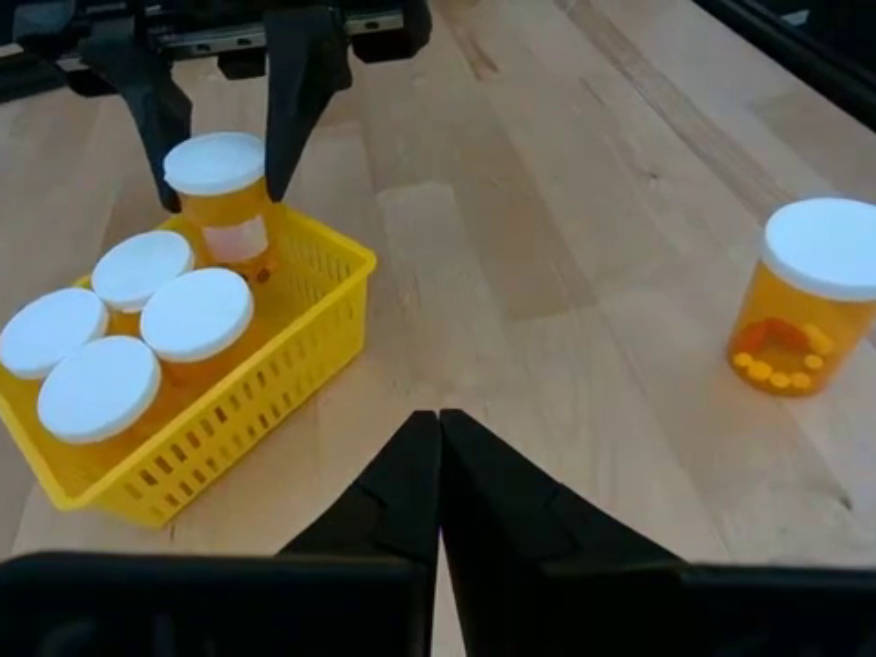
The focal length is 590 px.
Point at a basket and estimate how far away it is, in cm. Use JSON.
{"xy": [137, 480], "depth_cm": 20.3}
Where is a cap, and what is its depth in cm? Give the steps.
Location: (199, 311)
Edges: (146, 340), (249, 289)
Size in pixels = √((249 − 146)² + (340 − 289)²) = 115 px
Real size ≈ 4.2 cm
Distance = focal length × real size ÷ size in pixels = 590 × 4.2 ÷ 115 = 21.5 cm
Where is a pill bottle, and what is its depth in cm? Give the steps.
Location: (844, 254)
Edges: (763, 246), (864, 335)
Size in pixels = √((864 − 763)² + (335 − 246)²) = 135 px
Real size ≈ 4.7 cm
Distance = focal length × real size ÷ size in pixels = 590 × 4.7 ÷ 135 = 20.5 cm
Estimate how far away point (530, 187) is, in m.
0.35
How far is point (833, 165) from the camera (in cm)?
31.4
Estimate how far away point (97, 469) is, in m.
0.21
